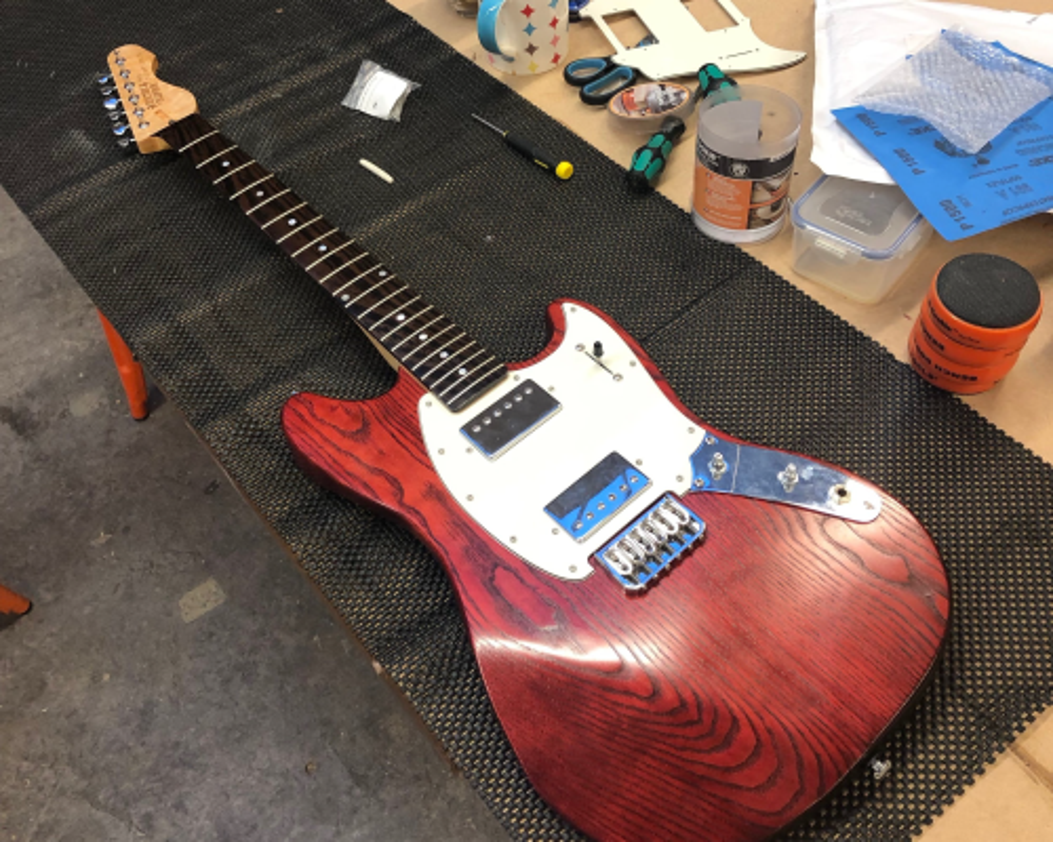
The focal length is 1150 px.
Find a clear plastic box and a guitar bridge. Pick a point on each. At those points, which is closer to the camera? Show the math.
Clear plastic box: pixel (856, 236), depth ≈ 93.2 cm
Guitar bridge: pixel (651, 544), depth ≈ 76.8 cm
Depths: 76.8 < 93.2
Closer to the camera: guitar bridge
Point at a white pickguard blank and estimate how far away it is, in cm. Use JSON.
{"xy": [565, 447], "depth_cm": 83.0}
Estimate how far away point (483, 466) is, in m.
0.824
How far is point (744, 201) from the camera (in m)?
0.959
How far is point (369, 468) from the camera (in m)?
0.831
